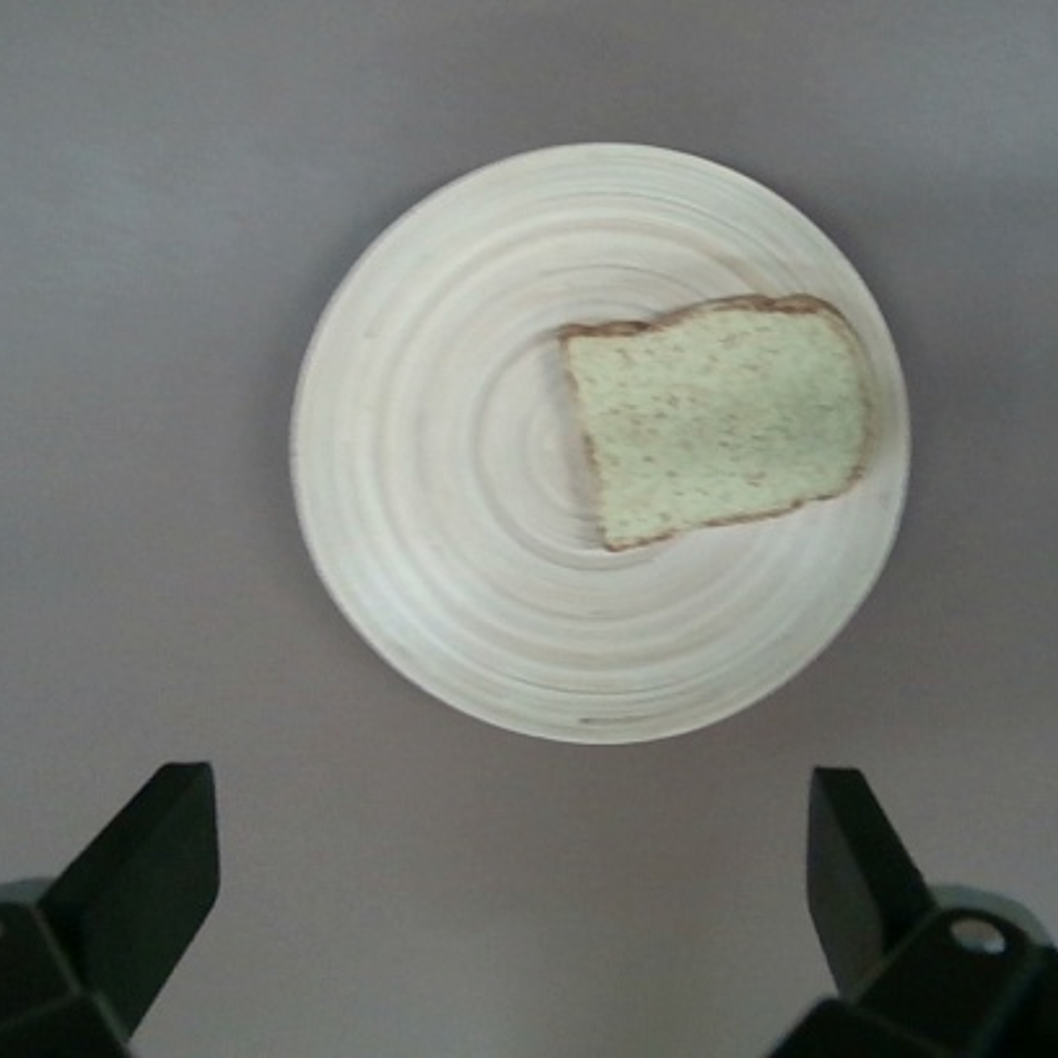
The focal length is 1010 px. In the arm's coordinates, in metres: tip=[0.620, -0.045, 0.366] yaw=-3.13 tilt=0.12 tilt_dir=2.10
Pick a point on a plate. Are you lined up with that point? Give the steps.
Plate: pixel (439, 455)
Going straight down, the gripper lands at: (514, 434)
Error right in the image ≈ -0.039 m
Error up in the image ≈ -0.010 m
Image right, in the arm's axes = (cos(yaw), sin(yaw)) = (cos(-3.13), sin(-3.13)) = (-1.000, -0.012)
Image up, in the arm's axes = (-sin(yaw), cos(yaw)) = (0.012, -1.000)
Move = error right × image right + error up × image up = -0.039 × (-1.000, -0.012) + (-0.010) × (0.012, -1.000) = (0.039, 0.010) m
Goal = tip + move = (0.620, -0.045) + (0.039, 0.010) = (0.659, -0.035) m
Length of the move = √(0.039² + 0.010²) = 0.040 m
Lined up (within 0.02 m)? 0.040 ≥ 0.02, so no
